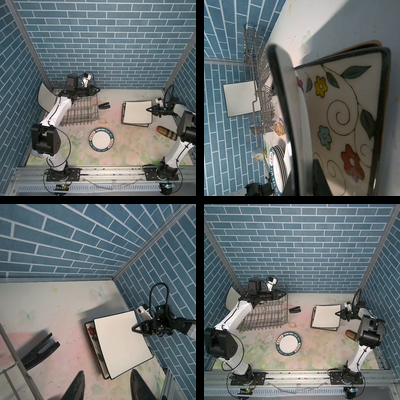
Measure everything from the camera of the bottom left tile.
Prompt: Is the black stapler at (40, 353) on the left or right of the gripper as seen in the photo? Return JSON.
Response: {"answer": "left"}

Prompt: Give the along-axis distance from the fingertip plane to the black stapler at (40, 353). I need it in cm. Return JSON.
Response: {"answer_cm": 15.6}

